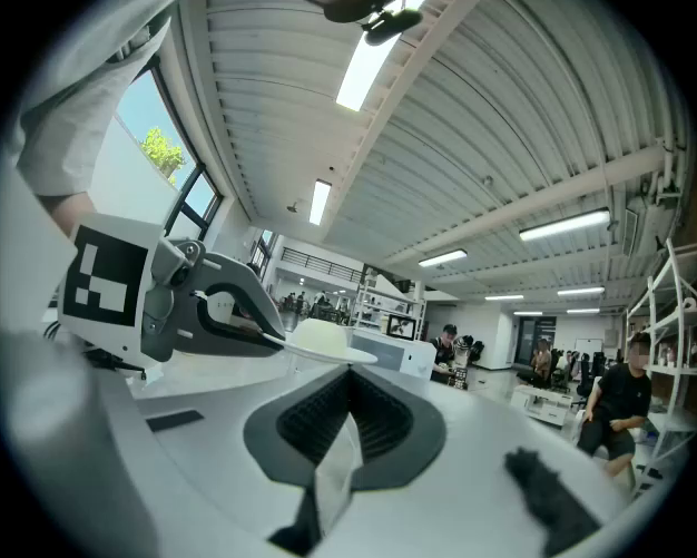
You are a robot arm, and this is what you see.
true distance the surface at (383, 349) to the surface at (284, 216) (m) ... 3.75
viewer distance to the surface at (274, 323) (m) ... 0.15
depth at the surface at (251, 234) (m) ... 3.81
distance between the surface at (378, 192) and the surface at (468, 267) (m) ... 3.01
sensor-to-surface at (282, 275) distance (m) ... 4.14
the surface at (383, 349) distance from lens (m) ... 0.76
